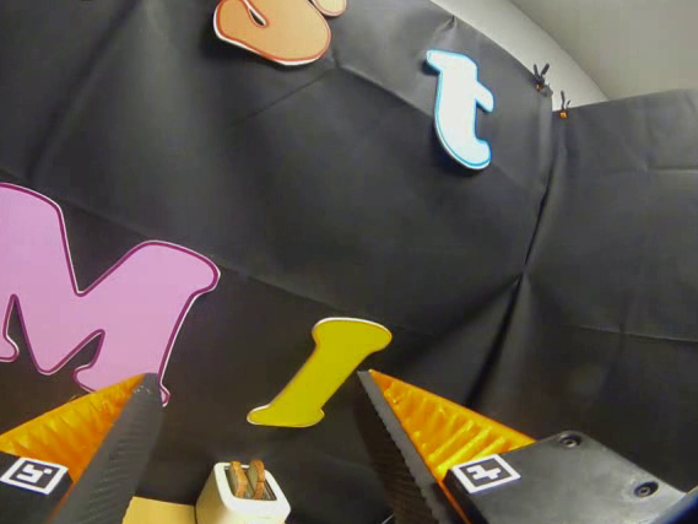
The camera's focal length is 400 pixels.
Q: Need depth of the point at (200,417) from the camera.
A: Estimated at 0.609 m.
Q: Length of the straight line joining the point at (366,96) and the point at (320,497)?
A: My estimate is 0.937 m.
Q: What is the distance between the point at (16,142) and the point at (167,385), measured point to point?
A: Just about 0.484 m.
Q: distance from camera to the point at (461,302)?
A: That's 0.774 m.
